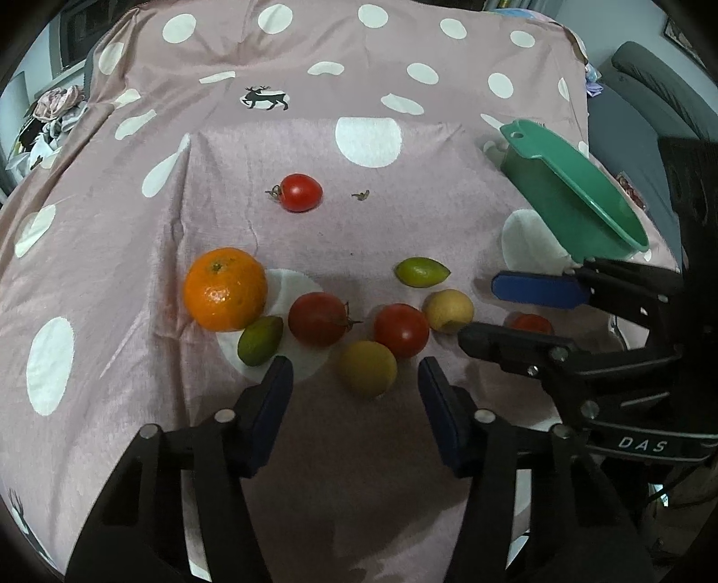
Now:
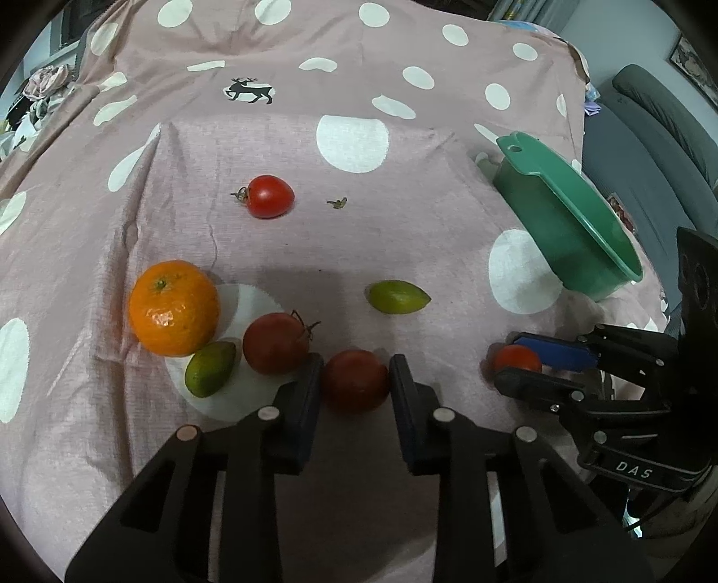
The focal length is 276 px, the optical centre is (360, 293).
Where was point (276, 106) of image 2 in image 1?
[293, 111]
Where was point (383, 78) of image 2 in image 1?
[390, 77]
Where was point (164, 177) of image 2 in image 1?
[200, 180]
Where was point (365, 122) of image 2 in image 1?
[378, 121]
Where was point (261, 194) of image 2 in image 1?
[294, 190]
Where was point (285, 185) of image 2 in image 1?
[314, 181]
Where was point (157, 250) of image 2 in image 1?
[203, 243]
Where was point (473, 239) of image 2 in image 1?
[486, 220]
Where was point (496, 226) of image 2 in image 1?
[506, 207]
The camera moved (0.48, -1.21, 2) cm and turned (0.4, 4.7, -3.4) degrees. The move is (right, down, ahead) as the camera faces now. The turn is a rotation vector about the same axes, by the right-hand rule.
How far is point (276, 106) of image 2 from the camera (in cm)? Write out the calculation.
Match in image 1: (293, 111)
Lens distortion: too large to triangulate
Estimated depth ≈ 24.2 cm
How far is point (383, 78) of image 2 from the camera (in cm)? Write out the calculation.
Match in image 1: (390, 77)
Lens distortion: too large to triangulate
Estimated depth ≈ 37.6 cm
